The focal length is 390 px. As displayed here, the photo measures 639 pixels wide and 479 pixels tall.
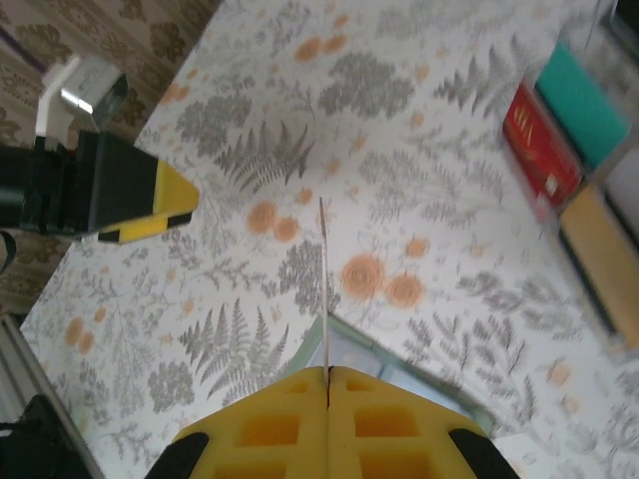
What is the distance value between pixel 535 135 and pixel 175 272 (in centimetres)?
40.1

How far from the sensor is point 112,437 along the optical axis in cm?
42.3

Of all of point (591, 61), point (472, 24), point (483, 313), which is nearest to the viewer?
point (483, 313)

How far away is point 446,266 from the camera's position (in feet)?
1.021

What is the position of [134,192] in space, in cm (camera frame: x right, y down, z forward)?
(-11.3, -2.8, 23.3)

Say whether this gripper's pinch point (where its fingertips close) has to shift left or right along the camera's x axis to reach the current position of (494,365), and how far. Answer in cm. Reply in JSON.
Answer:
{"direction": "right", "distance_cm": 11.8}

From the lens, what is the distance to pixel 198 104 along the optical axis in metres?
0.593

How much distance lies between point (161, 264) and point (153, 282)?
0.079 ft

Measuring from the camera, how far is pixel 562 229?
0.853 ft

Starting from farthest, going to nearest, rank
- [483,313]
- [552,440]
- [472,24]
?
[472,24], [483,313], [552,440]

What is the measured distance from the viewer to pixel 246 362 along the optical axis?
14.65 inches

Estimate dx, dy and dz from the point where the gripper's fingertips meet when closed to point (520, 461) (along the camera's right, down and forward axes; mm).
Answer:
(123, 104, 148)

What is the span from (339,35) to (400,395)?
1.639 ft

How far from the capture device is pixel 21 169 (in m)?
0.242

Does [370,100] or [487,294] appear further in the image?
[370,100]

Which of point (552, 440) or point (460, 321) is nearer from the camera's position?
point (552, 440)

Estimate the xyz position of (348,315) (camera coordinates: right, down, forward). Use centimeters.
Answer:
(2.3, 6.6, 33.8)

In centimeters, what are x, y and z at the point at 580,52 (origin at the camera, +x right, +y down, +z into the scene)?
(21.5, -15.6, 32.1)

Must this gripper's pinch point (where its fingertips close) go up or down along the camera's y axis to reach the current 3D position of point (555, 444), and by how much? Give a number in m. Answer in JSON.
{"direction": "down", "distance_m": 0.091}

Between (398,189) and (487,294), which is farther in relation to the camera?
(398,189)

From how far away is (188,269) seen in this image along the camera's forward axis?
1.518 ft

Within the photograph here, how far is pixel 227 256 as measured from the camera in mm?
438

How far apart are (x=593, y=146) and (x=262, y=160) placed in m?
0.336

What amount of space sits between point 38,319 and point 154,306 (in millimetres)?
266

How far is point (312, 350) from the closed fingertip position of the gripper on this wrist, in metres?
0.255

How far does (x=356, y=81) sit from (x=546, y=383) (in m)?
0.349

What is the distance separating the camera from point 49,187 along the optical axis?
227 millimetres
